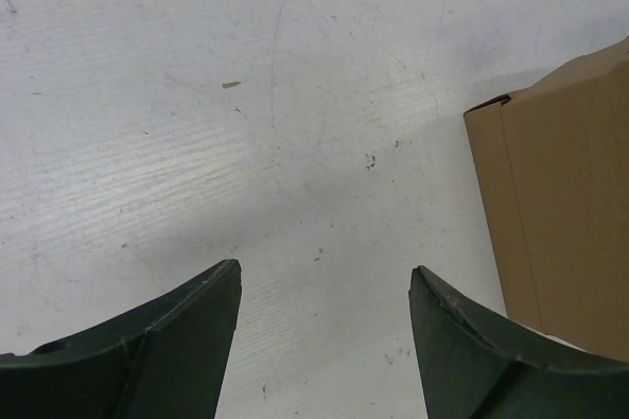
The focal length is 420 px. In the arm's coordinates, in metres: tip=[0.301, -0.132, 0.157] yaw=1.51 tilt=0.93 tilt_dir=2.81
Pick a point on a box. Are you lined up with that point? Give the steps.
Box: at (576, 151)
Going straight down, the gripper lands at: (259, 249)
Gap right in the picture ~ 0.171 m
Gap up in the picture ~ 0.062 m
Picture right, in the arm's axes = (cos(yaw), sin(yaw)) = (cos(1.51), sin(1.51)) = (0.061, 0.998)
Picture up, in the arm's axes = (-sin(yaw), cos(yaw)) = (-0.998, 0.061)
Move = gap right * picture right + gap up * picture up = 0.171 * (0.061, 0.998) + 0.062 * (-0.998, 0.061) = (-0.051, 0.174) m
Goal = tip + move = (0.301, -0.132) + (-0.051, 0.174) = (0.250, 0.042) m
Length of the move = sqrt((-0.051)**2 + 0.174**2) = 0.181 m
Lined up (within 0.02 m)? 0.181 >= 0.02, so no
